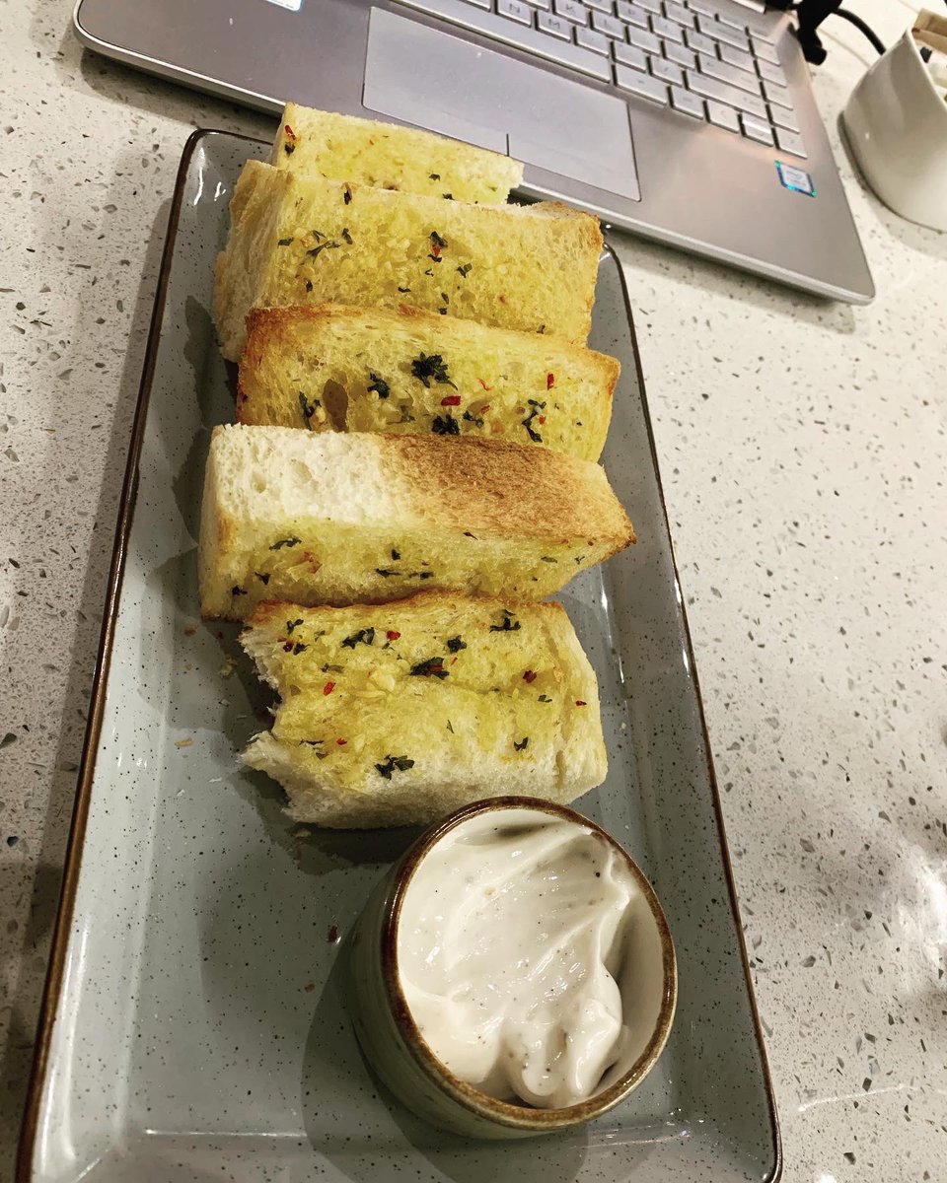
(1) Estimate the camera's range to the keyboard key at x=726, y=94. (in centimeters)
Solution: 47
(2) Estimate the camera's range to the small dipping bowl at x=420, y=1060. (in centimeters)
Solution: 22
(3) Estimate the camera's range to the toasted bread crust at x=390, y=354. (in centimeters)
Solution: 30
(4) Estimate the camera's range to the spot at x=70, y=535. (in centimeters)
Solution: 29
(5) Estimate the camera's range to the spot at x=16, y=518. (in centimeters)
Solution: 29
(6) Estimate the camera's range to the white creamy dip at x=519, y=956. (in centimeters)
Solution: 24
